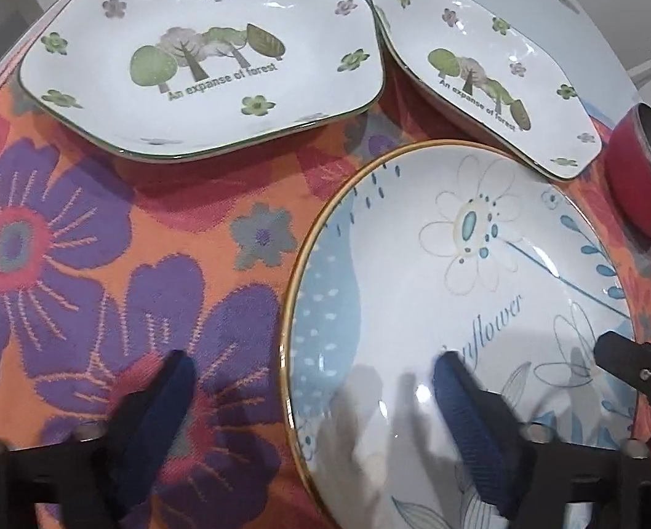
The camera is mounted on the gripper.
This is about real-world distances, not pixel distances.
Prompt: Please compute the straight-line distance between pixel x=397, y=248 and pixel x=461, y=223. Use a full sentence.
Response: The distance from pixel x=397, y=248 to pixel x=461, y=223 is 1.6 inches.

Prompt: Quick one: depth of pixel x=28, y=159? Use a full sentence.
Response: The estimated depth of pixel x=28, y=159 from the camera is 5.4 inches.

Prompt: distance camera pixel x=247, y=499
Use a full sentence.
Response: From the lens, pixel x=247, y=499 is about 4.6 inches away.

Prompt: In terms of distance from the camera, does pixel x=33, y=210 exceed pixel x=439, y=15?
Response: Nope.

Prompt: Estimate the camera's range to pixel x=461, y=223. Use a full sentence.
Response: As far as I can tell, pixel x=461, y=223 is 7.0 inches from the camera.

